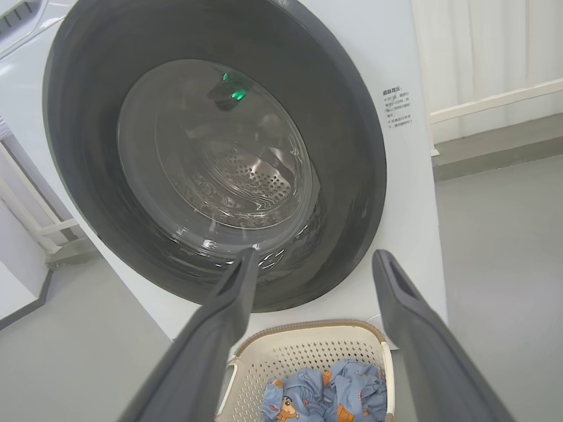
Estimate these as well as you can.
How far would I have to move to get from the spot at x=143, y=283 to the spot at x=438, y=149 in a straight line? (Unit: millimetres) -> Straight line: 1270 mm.
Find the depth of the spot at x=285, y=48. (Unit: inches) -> It's roughly 12.2 in from the lens.
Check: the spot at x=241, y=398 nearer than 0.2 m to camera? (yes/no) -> No.
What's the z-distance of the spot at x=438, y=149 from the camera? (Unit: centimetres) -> About 126.7 cm.
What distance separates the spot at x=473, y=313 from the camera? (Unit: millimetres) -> Somewhere near 583 mm.
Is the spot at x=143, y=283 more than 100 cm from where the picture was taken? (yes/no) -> No.
